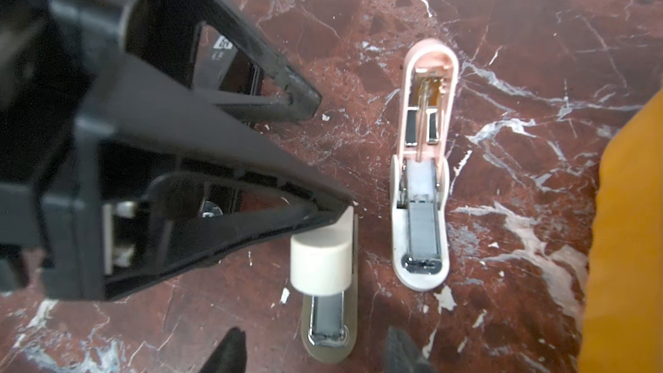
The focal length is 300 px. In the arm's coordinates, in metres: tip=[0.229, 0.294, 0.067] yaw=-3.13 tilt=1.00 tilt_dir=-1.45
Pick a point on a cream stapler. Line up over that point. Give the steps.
Cream stapler: pixel (321, 259)
Spot straight below the gripper: (325, 345)
Error right in the picture ≈ 0.005 m
Error up in the picture ≈ 0.022 m
Picture right, in the arm's axes = (cos(yaw), sin(yaw)) = (cos(-3.13), sin(-3.13)) = (-1.000, -0.012)
Picture up, in the arm's axes = (-sin(yaw), cos(yaw)) = (0.012, -1.000)
Move = error right × picture right + error up × picture up = 0.005 × (-1.000, -0.012) + 0.022 × (0.012, -1.000) = (-0.005, -0.022) m
Target = tip + move = (0.229, 0.294) + (-0.005, -0.022) = (0.224, 0.272) m
Distance to move = √((-0.005)² + (-0.022)²) = 0.023 m
Lined up before the move (within 0.02 m)? 0.023 ≥ 0.02, so no
